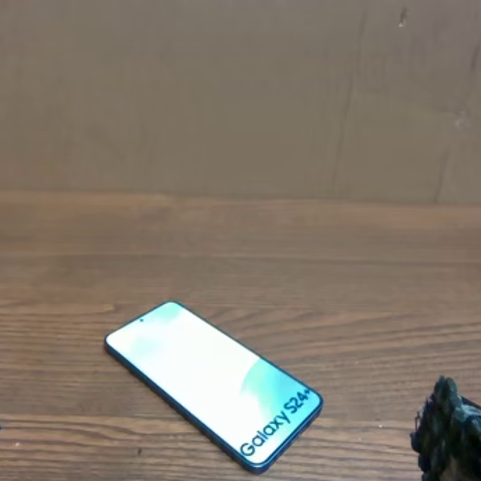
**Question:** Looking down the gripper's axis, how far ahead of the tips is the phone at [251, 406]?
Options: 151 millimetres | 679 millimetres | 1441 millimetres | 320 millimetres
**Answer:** 151 millimetres

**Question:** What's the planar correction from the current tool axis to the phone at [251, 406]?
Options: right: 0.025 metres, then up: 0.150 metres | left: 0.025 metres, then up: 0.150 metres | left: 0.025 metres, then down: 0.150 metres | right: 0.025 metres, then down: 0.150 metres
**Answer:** right: 0.025 metres, then down: 0.150 metres

